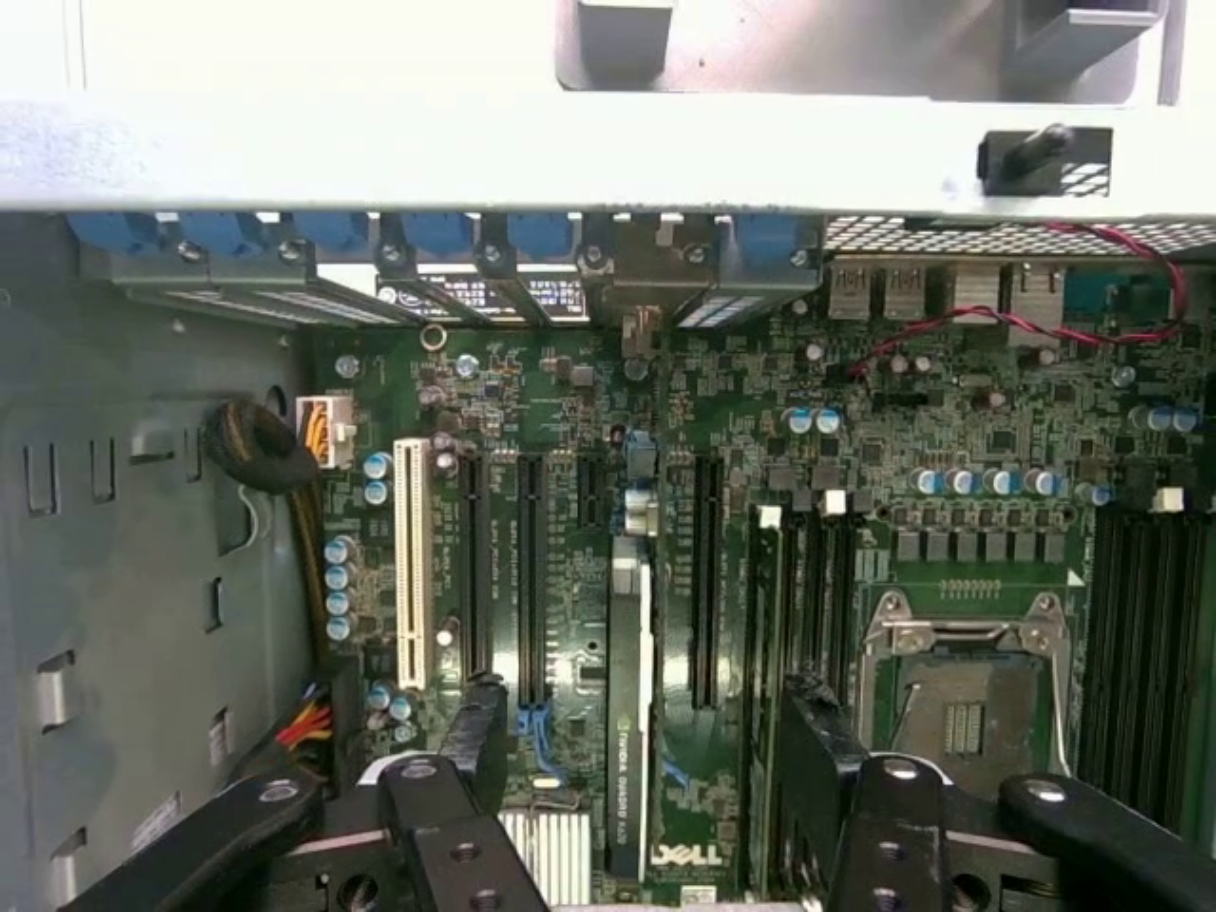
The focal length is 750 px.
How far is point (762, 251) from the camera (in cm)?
14.3
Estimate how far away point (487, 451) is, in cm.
26.2
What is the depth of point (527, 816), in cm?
27.2
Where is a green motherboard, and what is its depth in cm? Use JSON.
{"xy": [569, 439], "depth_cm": 26.2}
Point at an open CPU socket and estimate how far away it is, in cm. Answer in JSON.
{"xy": [958, 713], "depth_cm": 27.0}
